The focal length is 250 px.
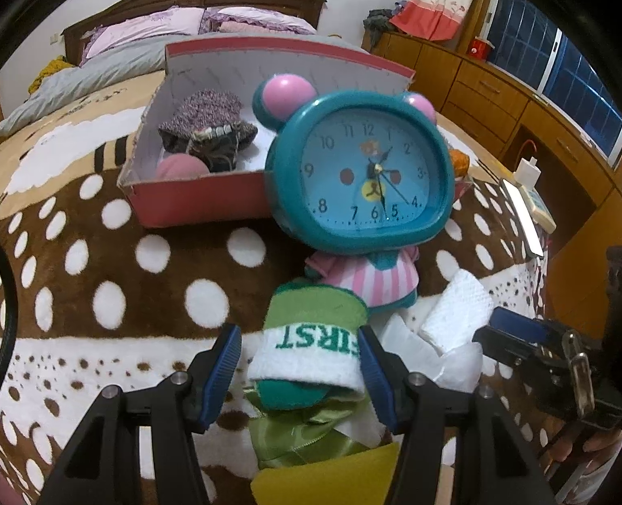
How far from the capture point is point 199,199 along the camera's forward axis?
13.6cm

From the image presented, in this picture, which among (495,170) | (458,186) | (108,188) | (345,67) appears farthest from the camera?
(495,170)

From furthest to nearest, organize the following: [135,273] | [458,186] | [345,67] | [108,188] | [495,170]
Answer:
1. [495,170]
2. [345,67]
3. [458,186]
4. [108,188]
5. [135,273]

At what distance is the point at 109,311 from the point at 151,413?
0.295 feet

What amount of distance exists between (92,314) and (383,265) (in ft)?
0.574

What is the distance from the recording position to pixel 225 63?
18.3cm

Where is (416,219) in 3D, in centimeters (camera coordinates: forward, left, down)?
(13.3, -6.1, -1.9)

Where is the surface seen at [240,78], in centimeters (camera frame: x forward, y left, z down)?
(20.5, 7.0, -18.4)

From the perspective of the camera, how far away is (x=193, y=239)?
5.99 inches

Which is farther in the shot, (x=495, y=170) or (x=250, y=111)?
(x=495, y=170)

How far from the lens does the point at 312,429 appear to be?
102mm

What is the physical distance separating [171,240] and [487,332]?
8.62 inches

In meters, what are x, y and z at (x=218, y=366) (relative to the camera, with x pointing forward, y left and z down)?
(0.081, 0.034, 0.043)

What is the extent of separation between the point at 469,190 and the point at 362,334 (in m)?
0.269

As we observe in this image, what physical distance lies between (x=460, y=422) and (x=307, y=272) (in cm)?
10.4

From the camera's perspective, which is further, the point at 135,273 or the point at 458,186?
the point at 458,186

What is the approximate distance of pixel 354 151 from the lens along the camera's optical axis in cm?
11.6

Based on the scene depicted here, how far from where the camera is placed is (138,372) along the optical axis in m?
0.099

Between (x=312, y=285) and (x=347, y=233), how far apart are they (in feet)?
0.103

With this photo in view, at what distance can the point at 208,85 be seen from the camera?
0.201m

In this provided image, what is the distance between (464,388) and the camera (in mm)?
110

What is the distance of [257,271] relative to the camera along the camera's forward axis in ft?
0.506

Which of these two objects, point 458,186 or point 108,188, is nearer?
point 108,188
